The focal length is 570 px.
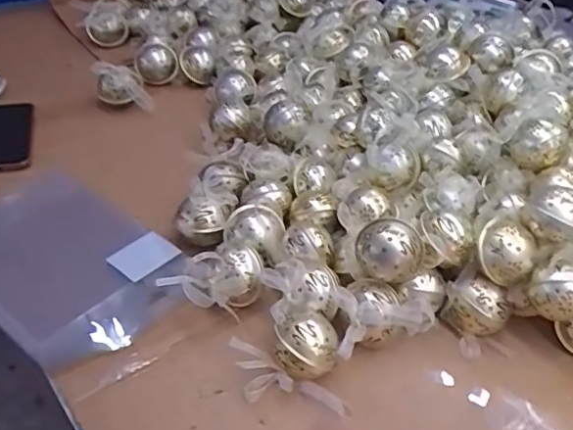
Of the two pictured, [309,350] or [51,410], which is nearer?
[309,350]

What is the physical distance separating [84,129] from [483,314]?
63.2 centimetres

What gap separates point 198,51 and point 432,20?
357mm

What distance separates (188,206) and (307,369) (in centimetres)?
21.0

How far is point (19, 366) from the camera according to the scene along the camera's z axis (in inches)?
55.26

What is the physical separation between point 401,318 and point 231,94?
44.8 cm

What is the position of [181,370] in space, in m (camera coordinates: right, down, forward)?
(-0.089, 0.132, 0.489)

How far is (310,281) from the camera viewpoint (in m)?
0.501

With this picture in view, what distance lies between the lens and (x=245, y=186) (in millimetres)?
619

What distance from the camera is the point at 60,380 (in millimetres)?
479

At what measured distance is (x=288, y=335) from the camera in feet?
1.514

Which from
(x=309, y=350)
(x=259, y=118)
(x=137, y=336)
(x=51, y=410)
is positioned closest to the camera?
(x=309, y=350)

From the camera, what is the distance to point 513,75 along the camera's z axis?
0.631 m

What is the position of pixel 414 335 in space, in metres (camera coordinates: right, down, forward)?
(0.116, 0.109, 0.506)

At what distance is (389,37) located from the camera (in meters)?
0.872

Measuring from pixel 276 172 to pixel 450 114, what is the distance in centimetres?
23.4

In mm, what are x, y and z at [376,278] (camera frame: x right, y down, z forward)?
(80, 56, 498)

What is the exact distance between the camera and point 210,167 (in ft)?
2.060

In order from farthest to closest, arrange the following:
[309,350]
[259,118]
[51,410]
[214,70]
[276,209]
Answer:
1. [51,410]
2. [214,70]
3. [259,118]
4. [276,209]
5. [309,350]

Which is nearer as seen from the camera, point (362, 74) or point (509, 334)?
point (509, 334)

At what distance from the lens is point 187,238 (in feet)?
1.943

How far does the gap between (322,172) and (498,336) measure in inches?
10.21

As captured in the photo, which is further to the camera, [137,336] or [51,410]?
[51,410]
